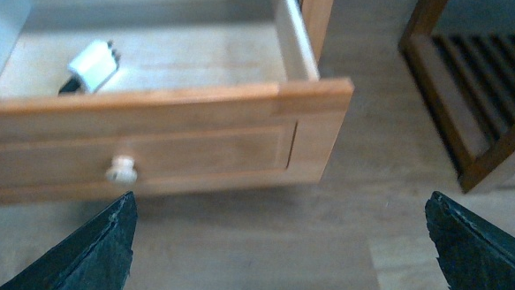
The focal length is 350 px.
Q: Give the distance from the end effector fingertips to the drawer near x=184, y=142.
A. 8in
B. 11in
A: A
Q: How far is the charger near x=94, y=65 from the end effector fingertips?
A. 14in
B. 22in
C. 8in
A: A
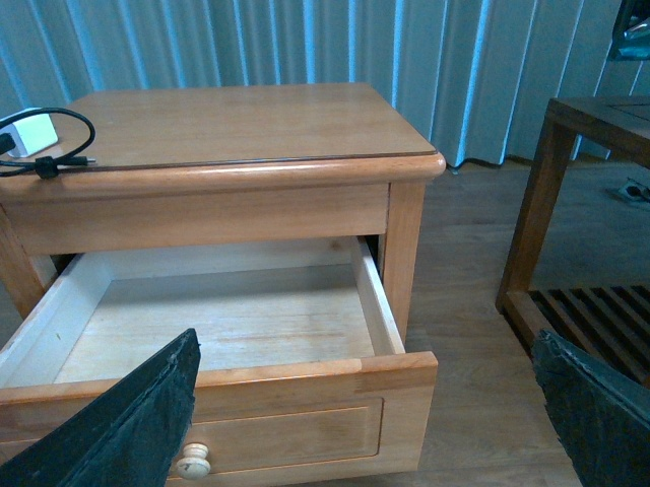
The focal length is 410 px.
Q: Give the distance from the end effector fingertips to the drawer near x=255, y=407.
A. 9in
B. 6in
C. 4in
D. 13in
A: A
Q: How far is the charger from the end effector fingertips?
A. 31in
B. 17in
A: B
